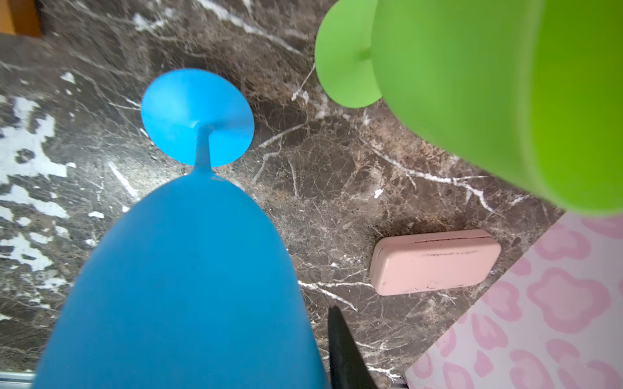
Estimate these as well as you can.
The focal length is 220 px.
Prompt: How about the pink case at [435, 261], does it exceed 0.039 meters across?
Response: Yep.

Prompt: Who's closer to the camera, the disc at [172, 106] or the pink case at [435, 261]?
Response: The disc.

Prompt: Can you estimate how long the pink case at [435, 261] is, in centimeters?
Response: 16.5 centimeters.

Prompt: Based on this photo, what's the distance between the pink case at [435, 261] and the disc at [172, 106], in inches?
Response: 11.6 inches.

